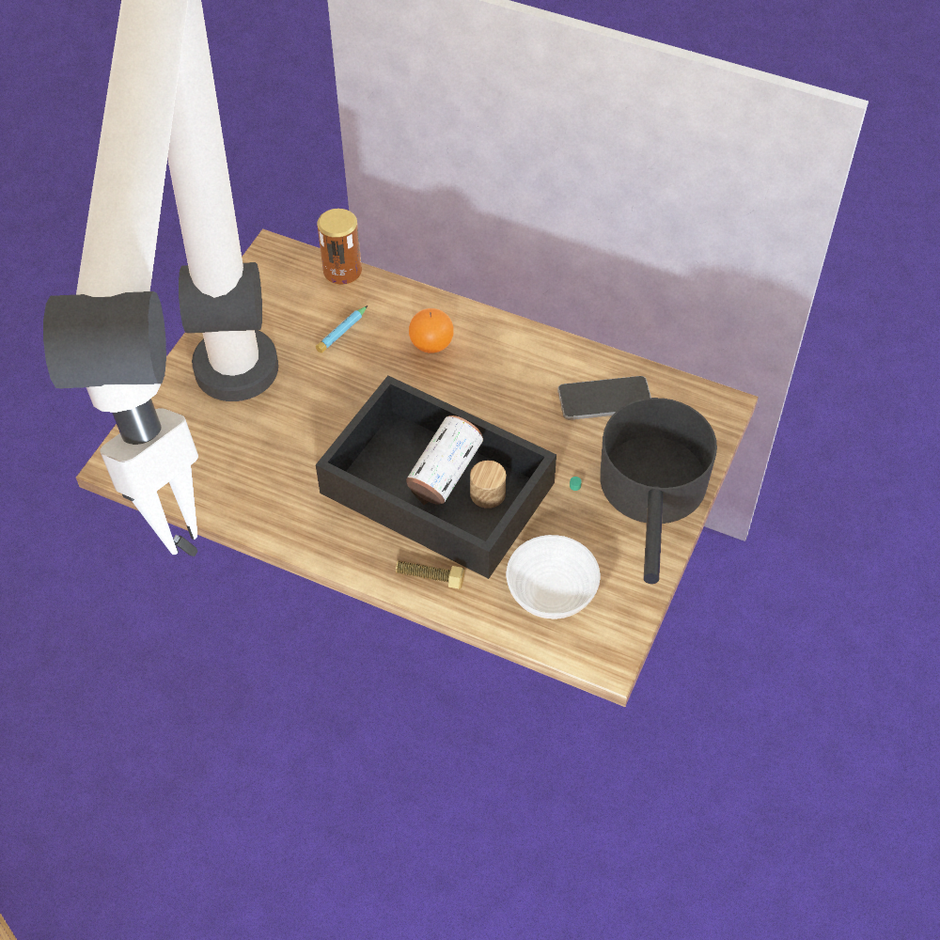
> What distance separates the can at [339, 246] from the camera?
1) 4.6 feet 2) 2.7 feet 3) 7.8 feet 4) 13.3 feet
3
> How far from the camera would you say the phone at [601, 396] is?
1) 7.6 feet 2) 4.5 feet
1
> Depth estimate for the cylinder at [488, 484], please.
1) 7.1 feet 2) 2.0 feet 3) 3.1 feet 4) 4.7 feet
1
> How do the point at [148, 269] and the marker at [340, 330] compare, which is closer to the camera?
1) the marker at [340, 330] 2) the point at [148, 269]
2
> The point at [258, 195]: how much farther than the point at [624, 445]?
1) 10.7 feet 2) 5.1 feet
2
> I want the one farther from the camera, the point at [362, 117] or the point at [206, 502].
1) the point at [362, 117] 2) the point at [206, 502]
1
